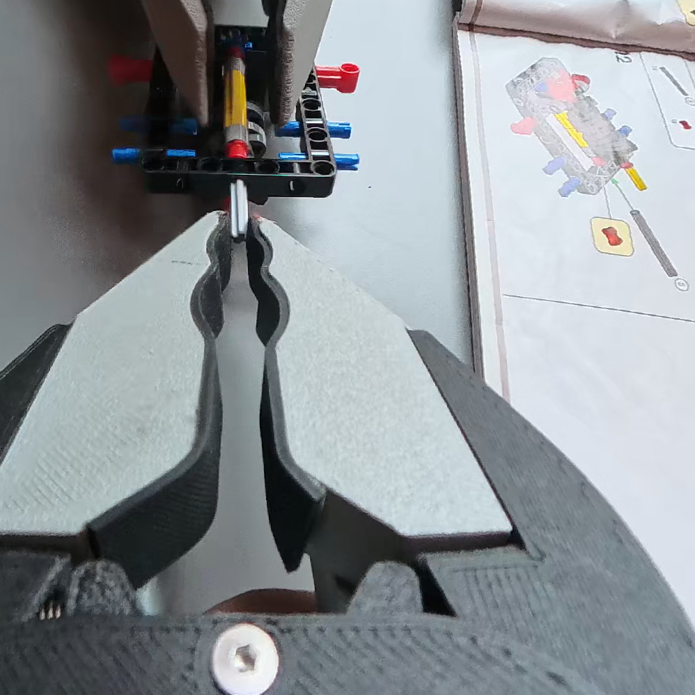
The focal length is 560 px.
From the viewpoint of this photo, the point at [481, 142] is 218 mm away.
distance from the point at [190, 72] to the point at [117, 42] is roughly 97 mm
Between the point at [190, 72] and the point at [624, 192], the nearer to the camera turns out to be the point at [190, 72].
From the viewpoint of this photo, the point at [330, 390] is 87 mm away.
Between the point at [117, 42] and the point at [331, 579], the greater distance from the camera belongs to the point at [117, 42].
